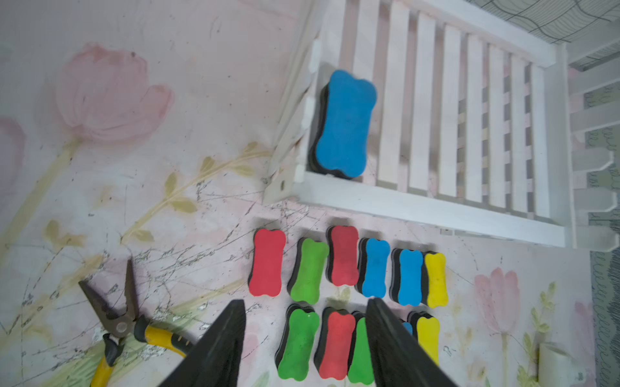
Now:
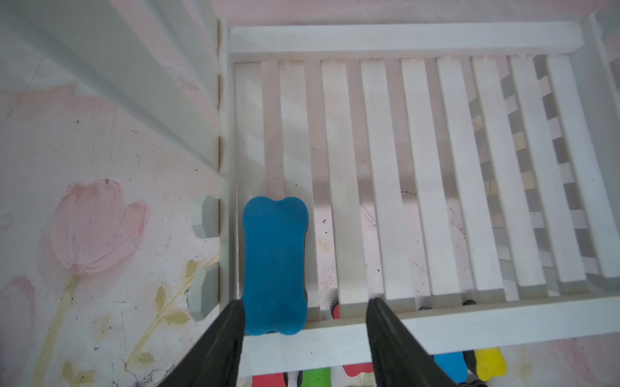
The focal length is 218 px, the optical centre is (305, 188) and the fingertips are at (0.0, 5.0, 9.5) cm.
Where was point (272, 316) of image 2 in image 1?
[341, 159]
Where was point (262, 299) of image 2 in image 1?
[336, 144]
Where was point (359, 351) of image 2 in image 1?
[387, 207]
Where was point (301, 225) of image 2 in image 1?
[371, 102]
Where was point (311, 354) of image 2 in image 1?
[359, 200]
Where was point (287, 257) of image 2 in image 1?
[358, 120]
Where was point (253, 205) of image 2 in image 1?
[339, 75]
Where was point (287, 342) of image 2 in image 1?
[343, 187]
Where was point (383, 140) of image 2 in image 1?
[425, 75]
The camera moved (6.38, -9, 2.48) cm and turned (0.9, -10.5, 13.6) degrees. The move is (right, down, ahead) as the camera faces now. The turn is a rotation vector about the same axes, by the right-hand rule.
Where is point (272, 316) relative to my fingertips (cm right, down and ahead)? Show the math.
Match in image 1: (341, 159)
Lens distortion: small
Without the rotation = (341, 159) rotated by (-0.9, 10.5, -13.6) degrees = (375, 148)
Parallax in y = 148 - 316 = -168 px
Pixels from centre = 148 - 188 = -40 px
Depth = (focal length * move down - pixels from centre * move ahead) / parallax = (218 * (-9) - (-40) * 2.48) / (-168) = (-1962 - (-99.2)) / (-168) = -1862.8 / (-168) = 11.1 cm
Right of the camera ≈ -1.7 cm
Down from the camera ≈ 6.1 cm
From the fingertips = (right, down, depth) - fingertips = (-1.7, 6.1, 11.1) - (0.0, 5.0, 9.5) = (-1.7, 1.1, 1.6) cm
Between the fingers? maybe
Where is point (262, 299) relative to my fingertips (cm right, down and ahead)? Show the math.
Match in image 1: (336, 144)
Lens distortion: small
Without the rotation = (336, 144) rotated by (-0.9, 10.5, -13.6) degrees = (366, 135)
Parallax in y = 135 - 299 = -164 px
Pixels from centre = 135 - 188 = -53 px
Depth = (focal length * move down - pixels from centre * move ahead) / parallax = (218 * (-9) - (-53) * 2.48) / (-164) = (-1962 - (-131.44)) / (-164) = -1830.56 / (-164) = 11.2 cm
Right of the camera ≈ -2.2 cm
Down from the camera ≈ 5.3 cm
From the fingertips = (right, down, depth) - fingertips = (-2.2, 5.3, 11.2) - (0.0, 5.0, 9.5) = (-2.2, 0.3, 1.7) cm
Between the fingers? maybe
